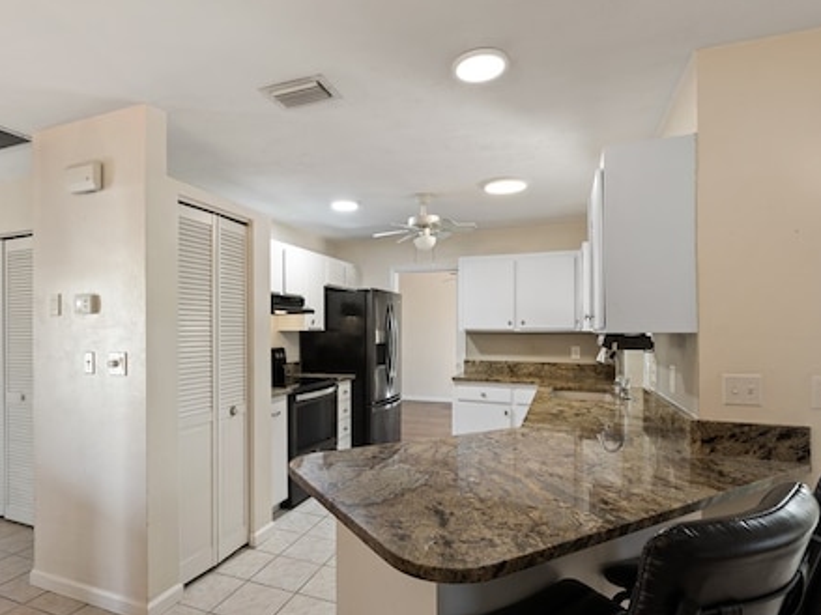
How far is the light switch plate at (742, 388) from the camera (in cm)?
174.6
